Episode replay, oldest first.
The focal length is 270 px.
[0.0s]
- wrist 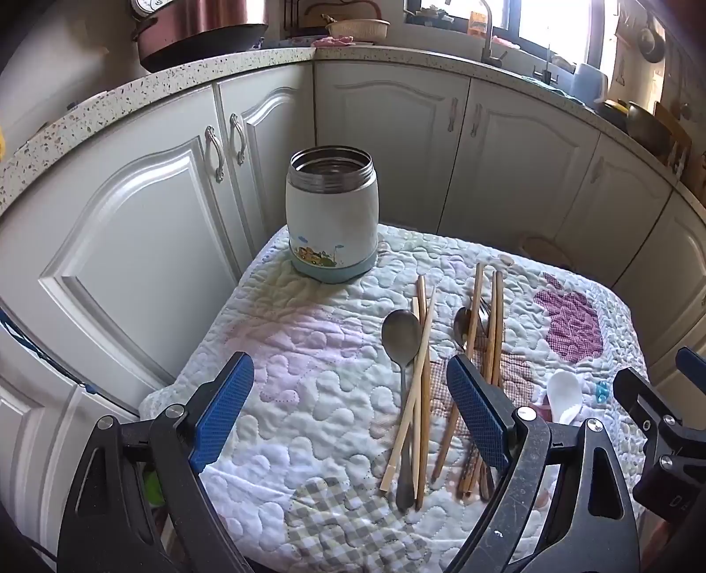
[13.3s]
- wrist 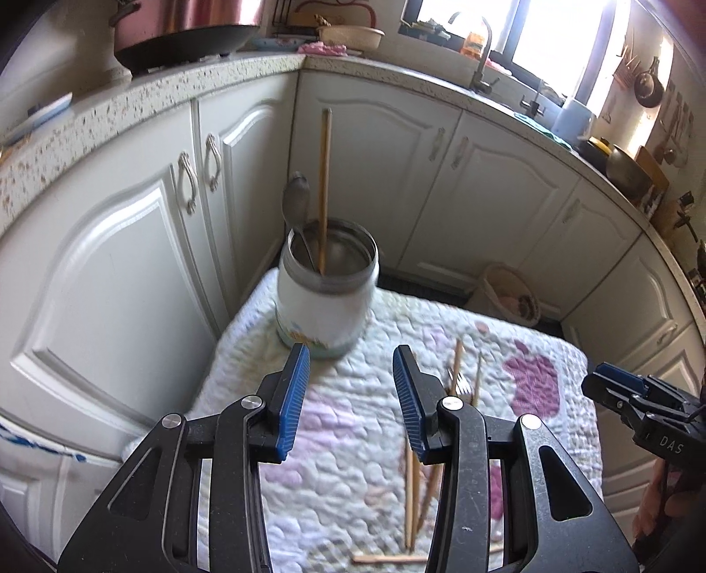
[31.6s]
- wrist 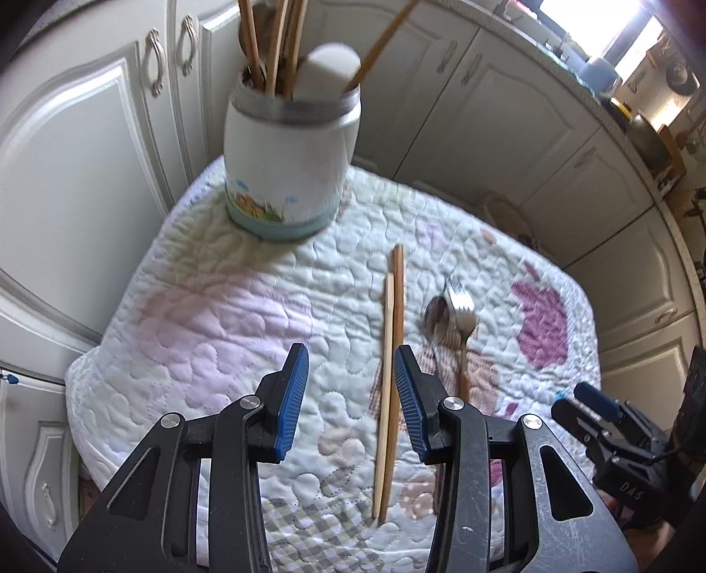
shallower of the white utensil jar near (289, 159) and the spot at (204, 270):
The white utensil jar near (289, 159).
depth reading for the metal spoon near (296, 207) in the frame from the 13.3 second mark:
22.2 cm.
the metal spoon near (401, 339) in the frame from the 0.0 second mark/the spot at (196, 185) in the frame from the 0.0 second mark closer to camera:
The metal spoon near (401, 339) in the frame from the 0.0 second mark.
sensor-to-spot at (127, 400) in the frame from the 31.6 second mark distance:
13.6 cm.
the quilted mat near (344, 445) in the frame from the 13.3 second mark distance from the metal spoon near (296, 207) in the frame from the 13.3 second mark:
23.3 cm.
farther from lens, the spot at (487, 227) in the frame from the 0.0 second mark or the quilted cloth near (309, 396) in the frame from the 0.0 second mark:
The spot at (487, 227) in the frame from the 0.0 second mark.
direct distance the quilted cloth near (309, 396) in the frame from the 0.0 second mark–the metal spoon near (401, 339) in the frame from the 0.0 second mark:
10.1 cm.
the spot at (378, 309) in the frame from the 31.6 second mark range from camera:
22.2 cm.
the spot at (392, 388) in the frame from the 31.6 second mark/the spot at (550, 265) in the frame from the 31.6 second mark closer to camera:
The spot at (392, 388) in the frame from the 31.6 second mark.
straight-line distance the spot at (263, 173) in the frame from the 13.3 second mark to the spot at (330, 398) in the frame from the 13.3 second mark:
59.1 cm.
